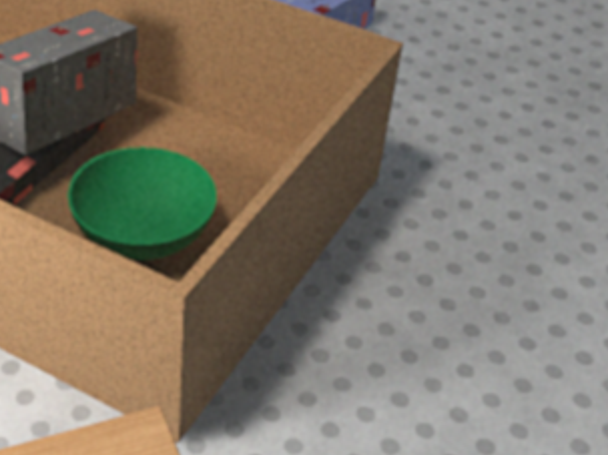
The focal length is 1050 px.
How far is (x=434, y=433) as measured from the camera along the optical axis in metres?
0.89

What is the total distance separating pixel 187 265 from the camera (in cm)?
99.7

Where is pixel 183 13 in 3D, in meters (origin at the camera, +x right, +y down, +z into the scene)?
(-0.128, -0.229, 1.102)

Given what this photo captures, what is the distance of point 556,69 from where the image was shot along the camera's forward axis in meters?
1.32

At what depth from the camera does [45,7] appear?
3.913ft

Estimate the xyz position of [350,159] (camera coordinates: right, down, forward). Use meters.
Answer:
(0.043, -0.065, 0.997)

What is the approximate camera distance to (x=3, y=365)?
2.918ft

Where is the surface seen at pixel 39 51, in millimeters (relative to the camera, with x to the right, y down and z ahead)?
(-256, -171, 992)

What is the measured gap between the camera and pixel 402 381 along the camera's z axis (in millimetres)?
924

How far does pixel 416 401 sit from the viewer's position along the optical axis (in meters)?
0.91

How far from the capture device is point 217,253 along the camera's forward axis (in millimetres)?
774

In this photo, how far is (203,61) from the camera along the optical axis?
1.13 m
